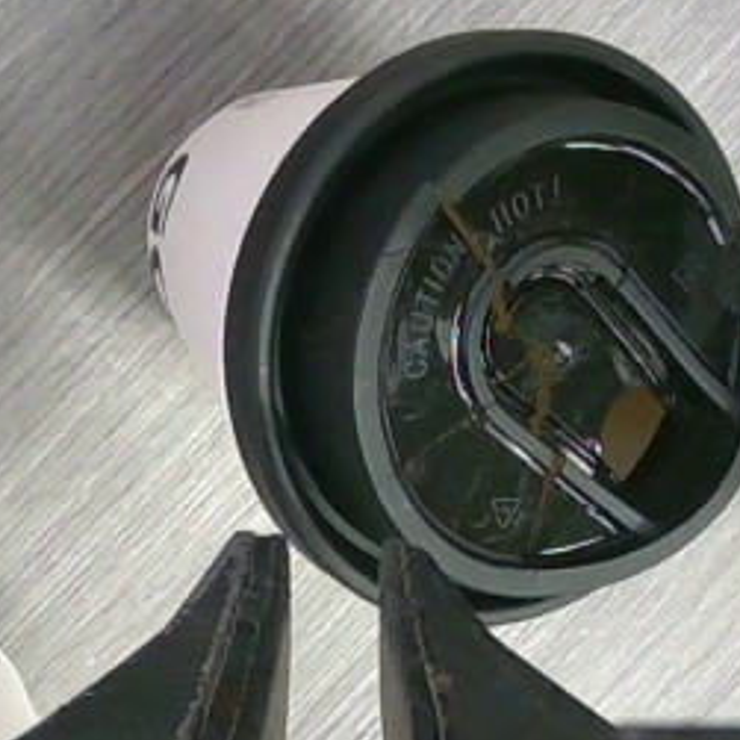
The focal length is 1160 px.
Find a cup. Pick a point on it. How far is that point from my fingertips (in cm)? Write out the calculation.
Where the fingertips would meet: pixel (330, 558), depth ≈ 14.9 cm
Cup: pixel (434, 269), depth ≈ 14.9 cm
Forward = object depth − fingertip depth = 14.9 − 14.9 = 0.0 cm
Right of the fingertips ≈ 1.3 cm
Down from the fingertips ≈ -3.7 cm
Distance = √(forward² + right² + down²) = √(0.0² + 1.3² + (-3.7)²) = 3.9 cm
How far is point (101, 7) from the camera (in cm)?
24.4
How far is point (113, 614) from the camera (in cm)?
28.6
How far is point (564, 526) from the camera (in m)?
0.17
